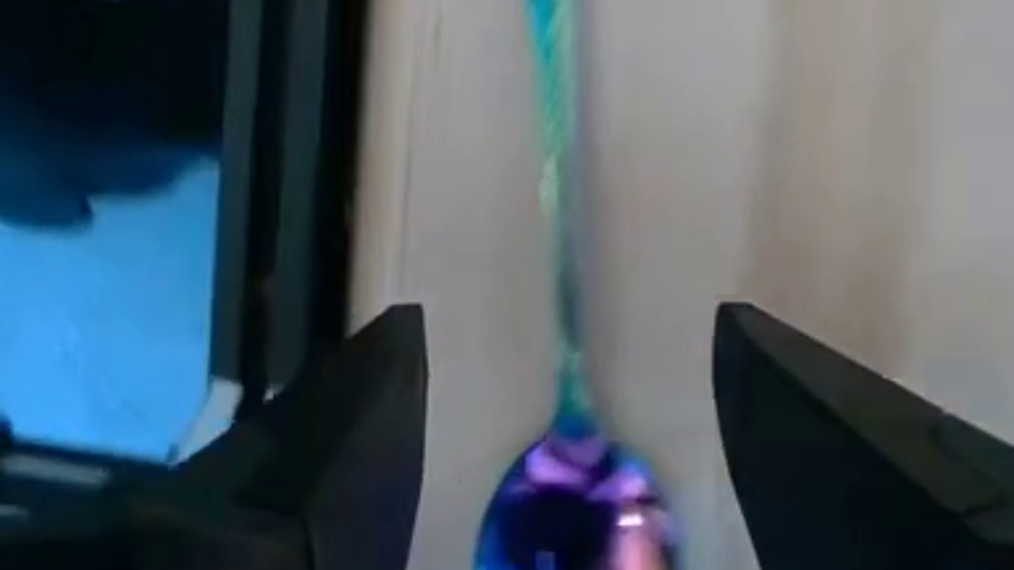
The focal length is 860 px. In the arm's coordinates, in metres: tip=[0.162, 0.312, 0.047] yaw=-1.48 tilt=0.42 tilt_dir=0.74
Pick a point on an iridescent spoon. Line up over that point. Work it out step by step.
Iridescent spoon: pixel (579, 547)
Going straight down, the gripper lands at: (633, 295)
Gap right in the image: about -0.008 m
Gap up in the image: about -0.043 m
Image right, in the arm's axes = (cos(yaw), sin(yaw)) = (cos(-1.48), sin(-1.48)) = (0.091, -0.996)
Image up, in the arm's axes = (-sin(yaw), cos(yaw)) = (0.996, 0.091)
Move = gap right * image right + gap up * image up = -0.008 * (0.091, -0.996) + (-0.043) * (0.996, 0.091) = (-0.044, 0.004) m
Goal = tip + move = (0.162, 0.312) + (-0.044, 0.004) = (0.118, 0.316) m
Distance to move = sqrt((-0.044)^2 + 0.004^2) = 0.044 m
Lined up already (within 0.02 m)? 0.044 >= 0.02, so no
